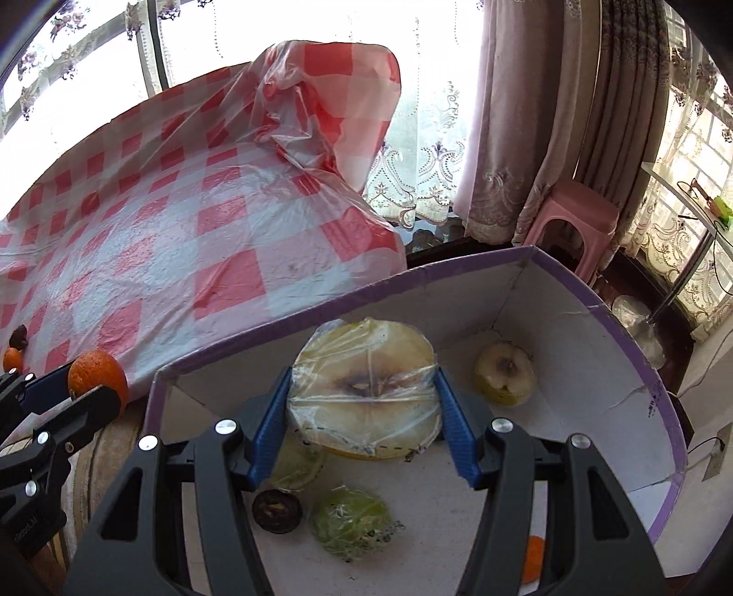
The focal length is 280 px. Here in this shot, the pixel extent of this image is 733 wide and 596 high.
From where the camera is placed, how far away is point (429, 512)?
17.7 cm

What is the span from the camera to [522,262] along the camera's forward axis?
210mm

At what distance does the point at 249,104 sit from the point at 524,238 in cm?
102.8

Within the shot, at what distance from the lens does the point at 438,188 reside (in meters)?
1.031

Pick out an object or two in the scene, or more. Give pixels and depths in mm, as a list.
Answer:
- pink stool (583,205): 703 mm
- box (595,366): 174 mm
- cut pale fruit (504,373): 220 mm
- dark round fruit (276,510): 162 mm
- wrapped green fruit (351,522): 150 mm
- curtains (549,114): 591 mm

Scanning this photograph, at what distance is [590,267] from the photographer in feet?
2.492

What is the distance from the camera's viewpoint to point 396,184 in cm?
99.5

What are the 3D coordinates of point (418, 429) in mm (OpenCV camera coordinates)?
(20, 47, 95)

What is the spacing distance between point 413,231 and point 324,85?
37.02 inches

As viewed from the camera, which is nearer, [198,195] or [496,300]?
[496,300]

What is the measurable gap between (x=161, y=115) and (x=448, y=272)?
2.220ft

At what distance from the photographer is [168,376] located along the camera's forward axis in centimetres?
14.1

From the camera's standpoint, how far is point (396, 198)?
1.031m

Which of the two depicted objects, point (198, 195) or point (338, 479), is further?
point (198, 195)

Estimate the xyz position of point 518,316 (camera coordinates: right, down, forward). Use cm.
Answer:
(14.9, 1.4, 24.7)

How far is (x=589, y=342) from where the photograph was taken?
0.584 feet

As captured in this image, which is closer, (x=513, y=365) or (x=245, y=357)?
(x=245, y=357)

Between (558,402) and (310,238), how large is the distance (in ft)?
0.902
